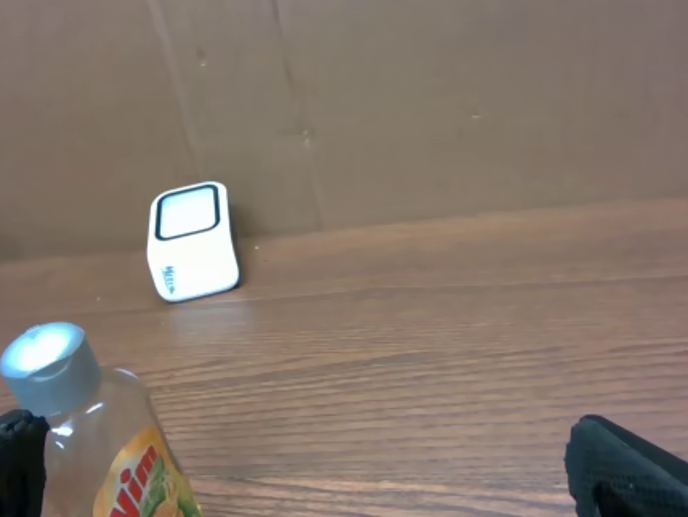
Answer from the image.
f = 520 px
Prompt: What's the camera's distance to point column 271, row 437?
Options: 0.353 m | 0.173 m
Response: 0.353 m

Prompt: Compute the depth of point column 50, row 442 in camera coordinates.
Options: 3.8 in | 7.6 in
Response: 7.6 in

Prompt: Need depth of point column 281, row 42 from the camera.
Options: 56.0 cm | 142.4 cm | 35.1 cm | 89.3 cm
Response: 56.0 cm

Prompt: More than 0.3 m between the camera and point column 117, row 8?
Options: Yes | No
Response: Yes

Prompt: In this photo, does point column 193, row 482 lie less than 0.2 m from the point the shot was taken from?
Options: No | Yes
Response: No

